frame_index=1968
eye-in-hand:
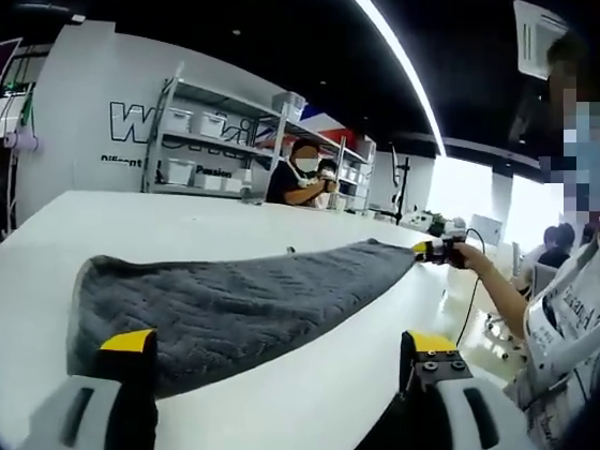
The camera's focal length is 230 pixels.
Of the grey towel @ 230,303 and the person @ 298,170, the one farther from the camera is the person.
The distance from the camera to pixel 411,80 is 2.17 m.
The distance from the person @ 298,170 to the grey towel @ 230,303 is 1.67 m.
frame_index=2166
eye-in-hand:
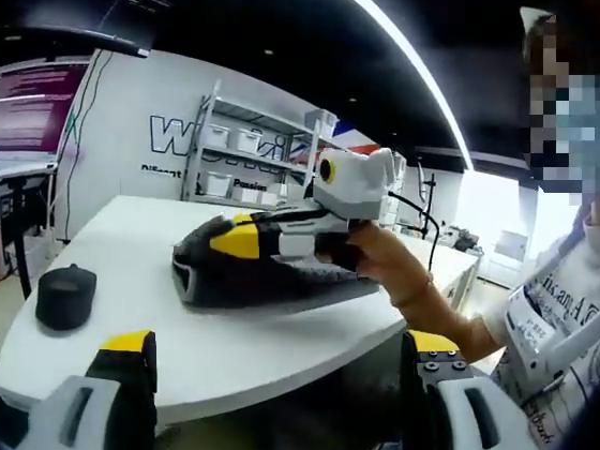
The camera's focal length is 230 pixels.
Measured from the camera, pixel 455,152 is 4.60 m away.
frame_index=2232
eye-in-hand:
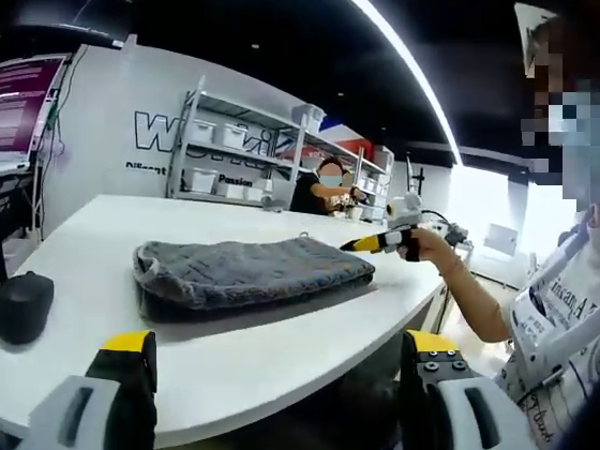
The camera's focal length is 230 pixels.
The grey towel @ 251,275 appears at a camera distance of 0.26 m.
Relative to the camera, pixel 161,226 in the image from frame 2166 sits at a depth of 0.50 m.
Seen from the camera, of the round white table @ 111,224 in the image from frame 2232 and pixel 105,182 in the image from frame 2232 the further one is pixel 105,182 in the image from frame 2232.
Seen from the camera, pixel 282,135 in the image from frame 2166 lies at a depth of 3.37 m.
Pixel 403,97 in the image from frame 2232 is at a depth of 3.12 m.
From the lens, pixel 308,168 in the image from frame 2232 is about 3.54 m away.
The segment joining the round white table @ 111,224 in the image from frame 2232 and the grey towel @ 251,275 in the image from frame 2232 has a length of 0.41 m.
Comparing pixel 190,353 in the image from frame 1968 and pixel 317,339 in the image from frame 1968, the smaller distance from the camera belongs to pixel 190,353 in the image from frame 1968.
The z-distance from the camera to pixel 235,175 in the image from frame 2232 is 3.08 m.
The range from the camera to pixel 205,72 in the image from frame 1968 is 2.32 m.
